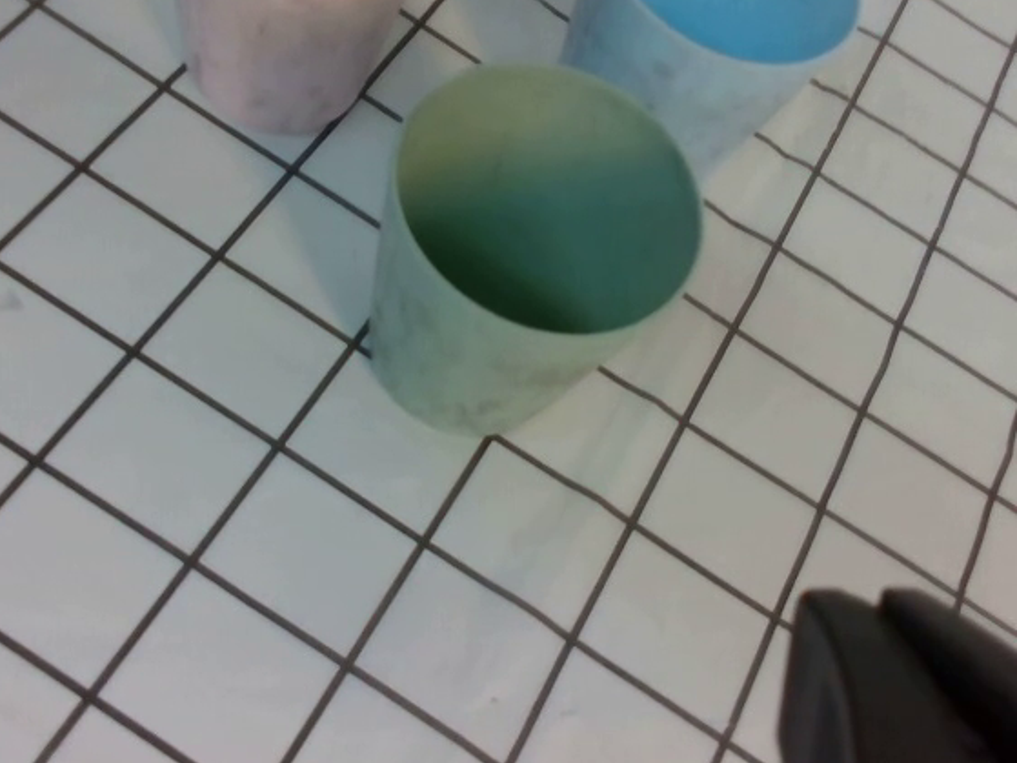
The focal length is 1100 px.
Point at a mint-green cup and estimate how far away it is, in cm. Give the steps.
Pixel: (541, 223)
Opposite edges: (518, 422), (560, 68)
Span in pixels = √((560 - 518)² + (422 - 68)²) = 356 px
Real span ≈ 9.6 cm
Depth = focal length · real span / span in pixels = 1100 · 9.6 / 356 = 29.7 cm
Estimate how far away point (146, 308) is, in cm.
32.0
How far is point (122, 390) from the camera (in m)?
0.307
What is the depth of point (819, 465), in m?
0.352
